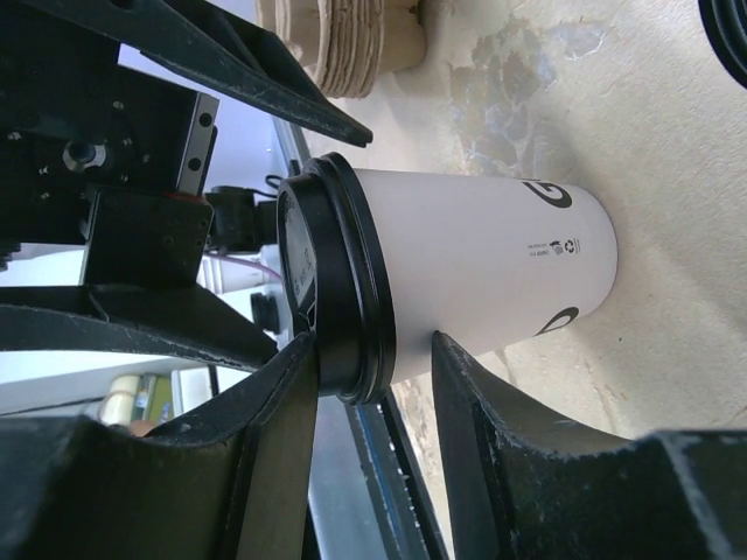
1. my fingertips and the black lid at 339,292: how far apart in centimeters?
roughly 2.9 cm
